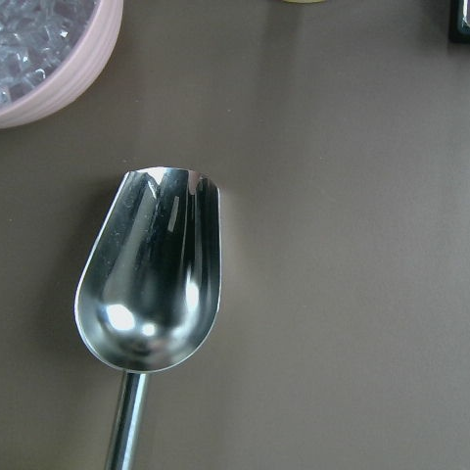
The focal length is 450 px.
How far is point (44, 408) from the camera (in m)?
0.35
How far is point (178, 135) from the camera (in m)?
0.35
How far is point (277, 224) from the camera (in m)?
0.35
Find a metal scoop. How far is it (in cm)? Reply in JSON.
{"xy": [150, 281], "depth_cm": 32.7}
